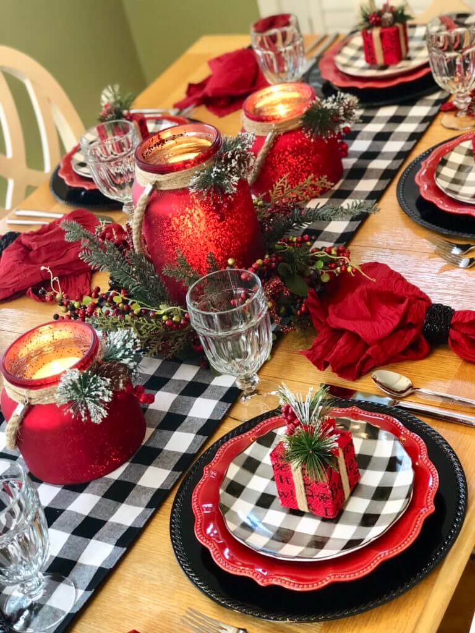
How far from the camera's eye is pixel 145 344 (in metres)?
0.98

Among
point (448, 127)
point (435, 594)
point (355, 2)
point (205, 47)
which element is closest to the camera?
point (435, 594)

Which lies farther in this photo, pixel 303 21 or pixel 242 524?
pixel 303 21

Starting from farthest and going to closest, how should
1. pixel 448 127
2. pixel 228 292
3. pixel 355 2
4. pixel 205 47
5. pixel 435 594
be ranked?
pixel 355 2 > pixel 205 47 > pixel 448 127 > pixel 228 292 > pixel 435 594

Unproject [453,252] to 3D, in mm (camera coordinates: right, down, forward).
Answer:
(290, -86, 1026)

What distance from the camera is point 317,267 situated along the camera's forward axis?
3.15ft

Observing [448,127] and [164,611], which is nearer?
[164,611]

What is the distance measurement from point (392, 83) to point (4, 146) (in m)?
1.73

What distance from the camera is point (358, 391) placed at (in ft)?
2.80

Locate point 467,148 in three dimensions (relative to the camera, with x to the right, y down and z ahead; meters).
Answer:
(0.35, -0.26, 1.18)

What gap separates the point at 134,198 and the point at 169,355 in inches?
8.2

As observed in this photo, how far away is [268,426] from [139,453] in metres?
0.16

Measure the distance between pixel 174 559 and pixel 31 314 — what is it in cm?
56

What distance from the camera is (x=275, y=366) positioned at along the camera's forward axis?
0.95m

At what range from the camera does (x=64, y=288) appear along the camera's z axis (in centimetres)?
119

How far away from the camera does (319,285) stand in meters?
0.99

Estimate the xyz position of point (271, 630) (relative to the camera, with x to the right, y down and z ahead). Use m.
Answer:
(0.03, 0.26, 0.64)

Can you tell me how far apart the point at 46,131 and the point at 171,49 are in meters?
1.76

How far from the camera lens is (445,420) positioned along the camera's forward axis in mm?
794

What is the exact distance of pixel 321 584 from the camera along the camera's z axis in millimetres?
627

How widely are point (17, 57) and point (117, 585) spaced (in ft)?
4.62

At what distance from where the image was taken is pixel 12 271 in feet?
3.98

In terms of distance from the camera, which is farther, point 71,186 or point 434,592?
point 71,186
